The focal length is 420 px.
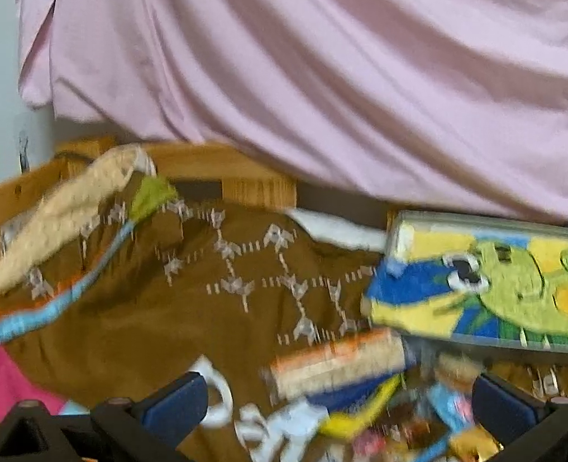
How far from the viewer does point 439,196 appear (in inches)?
22.98

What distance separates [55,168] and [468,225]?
67.1 cm

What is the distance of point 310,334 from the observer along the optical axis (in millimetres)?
448

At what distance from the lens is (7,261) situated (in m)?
0.40

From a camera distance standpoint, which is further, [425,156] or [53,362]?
[425,156]

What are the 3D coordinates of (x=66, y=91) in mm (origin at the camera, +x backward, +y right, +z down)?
(-591, -363, -235)

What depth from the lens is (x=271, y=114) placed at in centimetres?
58.9

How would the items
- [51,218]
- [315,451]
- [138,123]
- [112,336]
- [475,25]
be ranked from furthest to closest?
[138,123] → [475,25] → [51,218] → [112,336] → [315,451]

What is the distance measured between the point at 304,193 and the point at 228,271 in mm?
223

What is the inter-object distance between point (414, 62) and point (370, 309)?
0.37m

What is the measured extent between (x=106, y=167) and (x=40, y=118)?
1.135 feet

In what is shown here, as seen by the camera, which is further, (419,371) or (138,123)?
(138,123)

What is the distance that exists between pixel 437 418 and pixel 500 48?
0.52m

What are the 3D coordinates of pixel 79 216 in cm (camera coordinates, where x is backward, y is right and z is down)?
(-46.7, -25.3, -2.3)

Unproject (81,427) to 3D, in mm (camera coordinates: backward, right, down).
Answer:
(-81, -49, 44)

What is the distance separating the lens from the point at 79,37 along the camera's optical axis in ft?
1.85

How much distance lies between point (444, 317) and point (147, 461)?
45.3cm

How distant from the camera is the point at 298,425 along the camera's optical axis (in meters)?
0.33

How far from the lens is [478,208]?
1.905 feet

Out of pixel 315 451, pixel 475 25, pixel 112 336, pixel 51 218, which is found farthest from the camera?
pixel 475 25

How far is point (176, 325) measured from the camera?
387mm

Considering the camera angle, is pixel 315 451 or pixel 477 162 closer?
pixel 315 451

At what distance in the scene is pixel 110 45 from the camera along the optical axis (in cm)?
59.5
